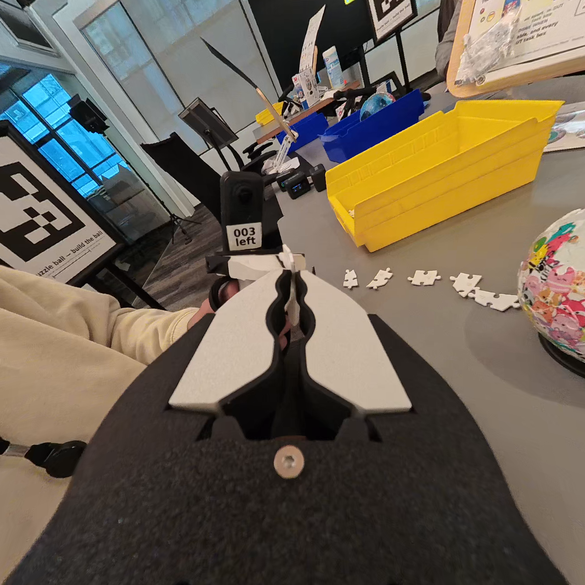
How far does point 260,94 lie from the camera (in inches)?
36.25

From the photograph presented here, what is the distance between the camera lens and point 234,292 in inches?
8.59

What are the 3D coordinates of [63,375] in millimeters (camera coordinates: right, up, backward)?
(-250, -91, -269)

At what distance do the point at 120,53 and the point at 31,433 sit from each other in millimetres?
5657

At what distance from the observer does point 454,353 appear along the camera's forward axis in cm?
25.5

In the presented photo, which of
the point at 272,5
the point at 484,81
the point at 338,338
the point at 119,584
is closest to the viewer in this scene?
the point at 119,584

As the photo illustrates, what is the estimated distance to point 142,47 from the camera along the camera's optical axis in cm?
372.8

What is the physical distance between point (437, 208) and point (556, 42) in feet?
0.836

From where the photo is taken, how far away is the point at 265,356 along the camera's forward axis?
76 mm

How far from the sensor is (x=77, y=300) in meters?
0.352

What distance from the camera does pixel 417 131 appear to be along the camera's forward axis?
48.7 cm

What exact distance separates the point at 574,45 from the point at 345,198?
1.176 feet

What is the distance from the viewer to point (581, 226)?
6.31 inches

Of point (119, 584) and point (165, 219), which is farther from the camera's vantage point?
point (165, 219)

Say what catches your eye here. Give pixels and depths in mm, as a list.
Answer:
- yellow bin (443, 171): 345 mm
- cream sleeve (63, 332): 293 mm
- partly built colourful puzzle ball (557, 291): 163 mm

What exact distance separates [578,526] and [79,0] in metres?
5.912

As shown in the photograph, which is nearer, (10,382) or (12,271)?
(10,382)

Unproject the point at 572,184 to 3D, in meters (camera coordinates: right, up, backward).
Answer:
(0.390, 0.151, -0.342)
